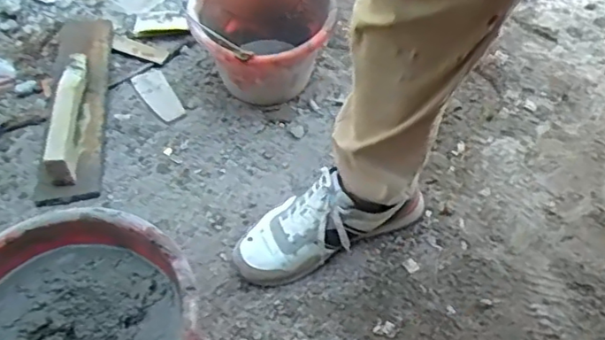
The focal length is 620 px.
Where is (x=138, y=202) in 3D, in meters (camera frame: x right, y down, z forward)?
(-0.257, 0.050, 0.966)

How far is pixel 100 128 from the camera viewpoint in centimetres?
105.8

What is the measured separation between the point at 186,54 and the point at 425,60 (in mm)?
673

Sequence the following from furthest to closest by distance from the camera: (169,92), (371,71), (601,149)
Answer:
(169,92)
(601,149)
(371,71)

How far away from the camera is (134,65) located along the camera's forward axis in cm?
119.8

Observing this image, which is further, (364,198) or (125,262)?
(364,198)

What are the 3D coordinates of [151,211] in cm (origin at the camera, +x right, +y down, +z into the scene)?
(-23.1, 6.3, 94.8)

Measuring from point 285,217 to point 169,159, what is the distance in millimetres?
265

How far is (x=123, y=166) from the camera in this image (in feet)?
3.36

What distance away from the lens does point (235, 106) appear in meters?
1.08

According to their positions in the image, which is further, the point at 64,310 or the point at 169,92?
the point at 169,92

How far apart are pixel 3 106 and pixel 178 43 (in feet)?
1.12

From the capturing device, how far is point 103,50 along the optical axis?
118.3 cm

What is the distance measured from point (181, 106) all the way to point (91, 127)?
0.508ft

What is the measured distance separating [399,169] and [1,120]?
0.74m

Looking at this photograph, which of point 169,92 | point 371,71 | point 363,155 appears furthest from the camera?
point 169,92

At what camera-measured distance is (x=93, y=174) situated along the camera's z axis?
1.00 metres

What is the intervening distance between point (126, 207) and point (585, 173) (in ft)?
2.30

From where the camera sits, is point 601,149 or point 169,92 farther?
point 169,92

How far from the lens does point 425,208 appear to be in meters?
0.92

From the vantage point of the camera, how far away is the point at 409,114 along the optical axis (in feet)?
2.26

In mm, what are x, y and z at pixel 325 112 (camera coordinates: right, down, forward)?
(40, -99, 1053)

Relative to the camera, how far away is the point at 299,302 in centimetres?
83.3
